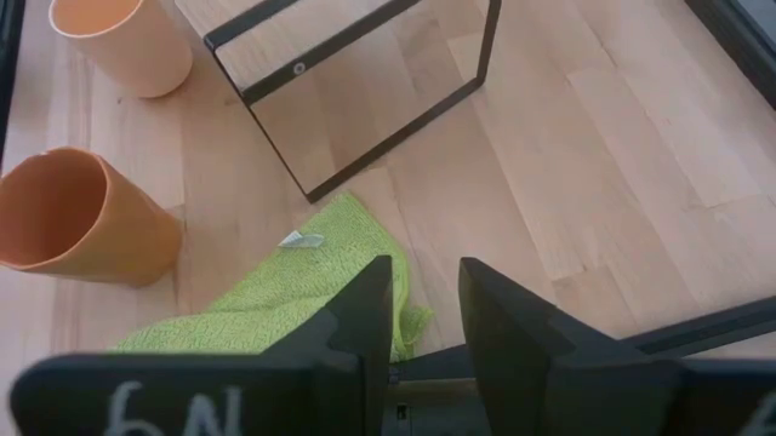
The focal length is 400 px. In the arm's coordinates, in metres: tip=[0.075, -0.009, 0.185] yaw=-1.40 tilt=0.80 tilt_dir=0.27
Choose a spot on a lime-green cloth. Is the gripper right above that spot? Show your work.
Lime-green cloth: at (279, 291)
Going straight down, the gripper lands at: (429, 357)
Gap right in the image ≈ -0.115 m
Gap up in the image ≈ 0.049 m
Image right, in the arm's axes = (cos(yaw), sin(yaw)) = (cos(-1.40), sin(-1.40)) = (0.170, -0.985)
Image up, in the arm's axes = (-sin(yaw), cos(yaw)) = (0.985, 0.170)
Move = gap right × image right + gap up × image up = -0.115 × (0.170, -0.985) + 0.049 × (0.985, 0.170) = (0.029, 0.122) m
Goal = tip + move = (0.075, -0.009) + (0.029, 0.122) = (0.104, 0.113) m
Distance to move = √(0.029² + 0.122²) = 0.125 m
Lined up (within 0.02 m)? 0.125 ≥ 0.02, so no
